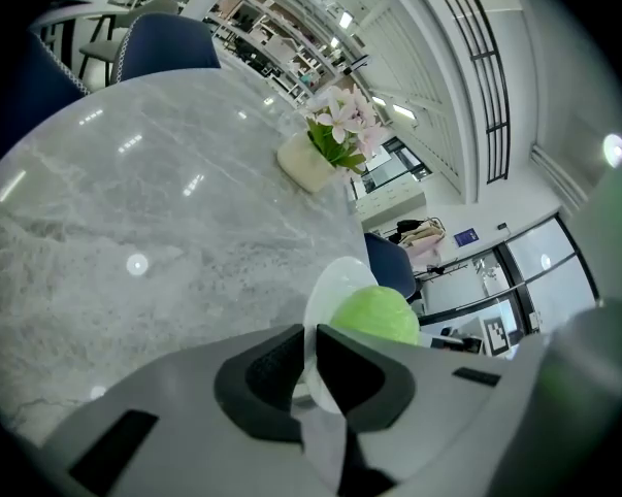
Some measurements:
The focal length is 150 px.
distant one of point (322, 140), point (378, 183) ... point (378, 183)
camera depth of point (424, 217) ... 320 cm
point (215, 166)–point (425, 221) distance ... 357 cm
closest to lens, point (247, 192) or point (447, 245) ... point (247, 192)
